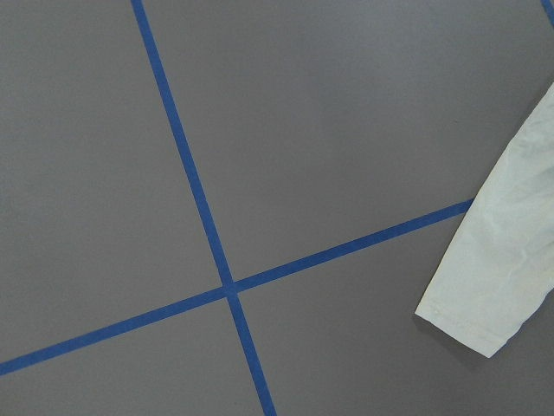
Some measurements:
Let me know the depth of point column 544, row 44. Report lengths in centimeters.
~40.7cm
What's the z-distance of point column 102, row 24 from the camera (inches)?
~15.2in
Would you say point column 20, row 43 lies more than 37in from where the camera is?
no
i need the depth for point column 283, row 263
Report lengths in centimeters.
~36.2cm
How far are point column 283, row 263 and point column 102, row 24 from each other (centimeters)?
~28.7cm
